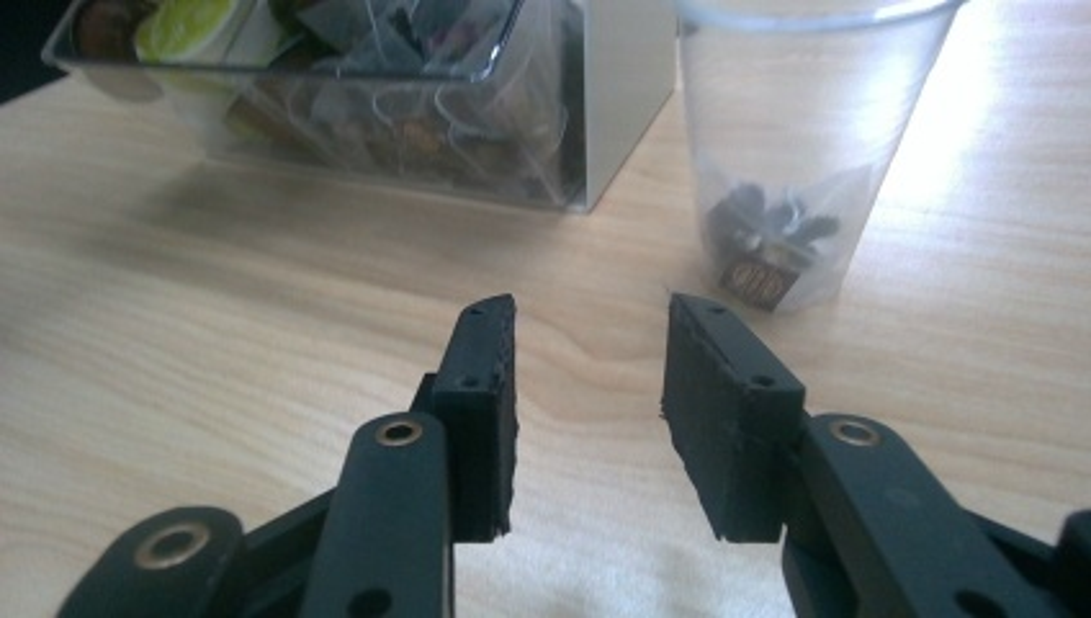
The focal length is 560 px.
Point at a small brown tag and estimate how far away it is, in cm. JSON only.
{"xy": [760, 281], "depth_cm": 17.9}
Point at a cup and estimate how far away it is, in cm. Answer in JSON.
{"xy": [804, 70], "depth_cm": 12.3}
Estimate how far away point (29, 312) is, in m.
0.250
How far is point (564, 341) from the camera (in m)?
0.189
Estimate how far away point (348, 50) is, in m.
0.246
